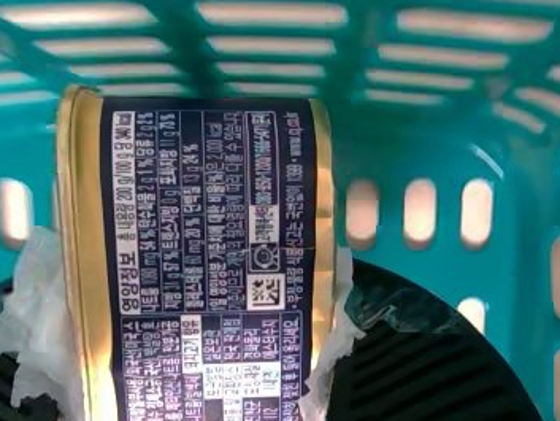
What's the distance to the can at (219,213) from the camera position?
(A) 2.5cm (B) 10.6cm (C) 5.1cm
B
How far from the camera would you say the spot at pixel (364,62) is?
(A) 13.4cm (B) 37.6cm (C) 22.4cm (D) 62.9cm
A
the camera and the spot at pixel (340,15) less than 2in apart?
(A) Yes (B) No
B
